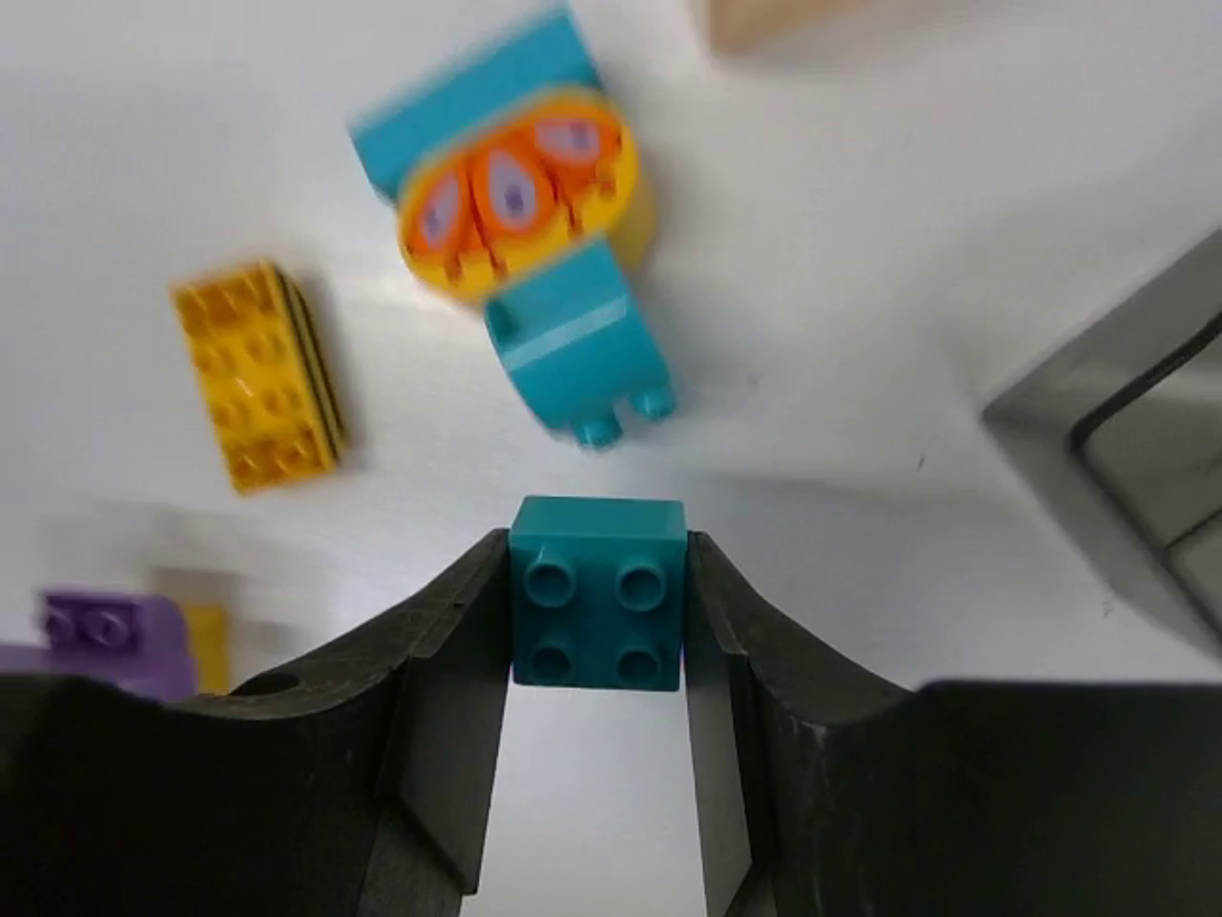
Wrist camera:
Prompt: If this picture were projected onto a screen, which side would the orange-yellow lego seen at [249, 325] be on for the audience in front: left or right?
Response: Left

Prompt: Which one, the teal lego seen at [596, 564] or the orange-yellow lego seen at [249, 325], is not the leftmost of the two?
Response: The teal lego

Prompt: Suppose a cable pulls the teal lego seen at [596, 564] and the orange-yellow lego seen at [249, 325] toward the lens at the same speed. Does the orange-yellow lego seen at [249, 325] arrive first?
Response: No

